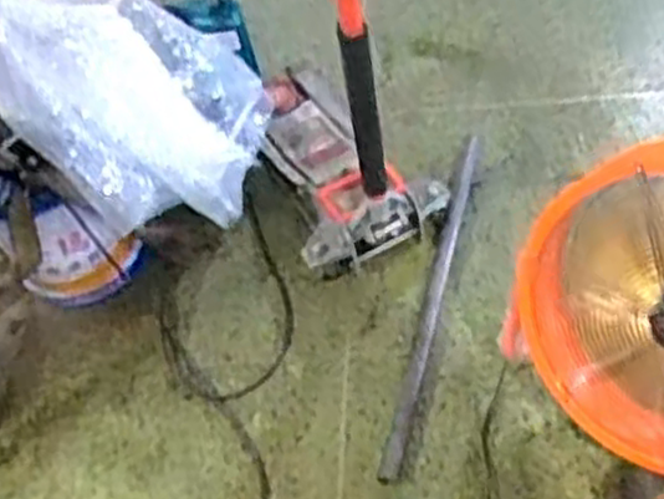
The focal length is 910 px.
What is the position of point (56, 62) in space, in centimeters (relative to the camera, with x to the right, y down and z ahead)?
(-47.2, -32.0, 166.6)

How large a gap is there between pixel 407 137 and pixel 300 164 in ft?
0.81

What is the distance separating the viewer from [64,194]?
1.68 m

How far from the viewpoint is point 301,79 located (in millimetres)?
2139

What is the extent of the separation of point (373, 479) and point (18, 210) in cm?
78.9

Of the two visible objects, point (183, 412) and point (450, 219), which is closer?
point (183, 412)

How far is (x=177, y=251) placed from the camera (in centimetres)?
188.8

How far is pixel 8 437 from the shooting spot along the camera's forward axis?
174.1 cm

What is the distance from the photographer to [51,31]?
168.9cm

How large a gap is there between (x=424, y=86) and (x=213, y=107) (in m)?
0.54

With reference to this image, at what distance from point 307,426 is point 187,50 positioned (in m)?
0.80

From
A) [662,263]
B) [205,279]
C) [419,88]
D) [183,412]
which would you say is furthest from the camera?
[419,88]

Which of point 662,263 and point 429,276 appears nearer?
point 662,263

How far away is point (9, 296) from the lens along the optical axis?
1901 millimetres

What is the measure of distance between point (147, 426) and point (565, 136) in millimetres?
1099

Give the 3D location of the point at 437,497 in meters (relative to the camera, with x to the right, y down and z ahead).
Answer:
(0.182, 0.428, 1.539)

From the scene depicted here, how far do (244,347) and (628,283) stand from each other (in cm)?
75.8

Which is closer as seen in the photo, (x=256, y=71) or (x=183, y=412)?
(x=183, y=412)

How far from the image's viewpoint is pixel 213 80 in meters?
1.96

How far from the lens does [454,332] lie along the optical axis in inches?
69.12

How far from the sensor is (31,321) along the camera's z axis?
1.87 m

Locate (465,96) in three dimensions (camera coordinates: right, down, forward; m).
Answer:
(0.311, -0.353, 2.110)

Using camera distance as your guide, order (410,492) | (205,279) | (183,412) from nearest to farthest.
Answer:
1. (410,492)
2. (183,412)
3. (205,279)
